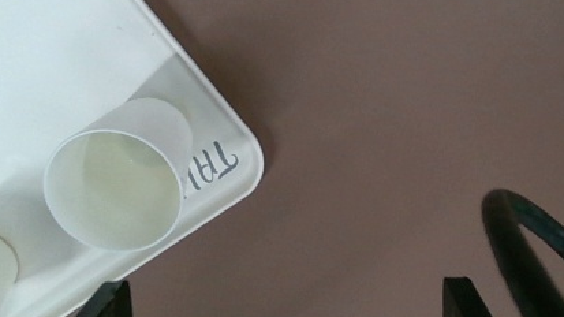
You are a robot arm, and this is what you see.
how much left or right till im lined up with the tray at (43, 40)
No need to be exact. Say it as you would aloud. seventeen centimetres left
What is the depth gap between the gripper fingertips and the white cup at (89, 187), along the approach direction only? No need to be exact. Say it as you would aloud. sixteen centimetres
Does the white cup at (89, 187) lie left or right of the jaws? left
Figure out if the end effector must move up or down in its own image frame to point at the tray. up
Tool tip moves 8 centimetres along its heading. Still short of the tray afterwards? yes
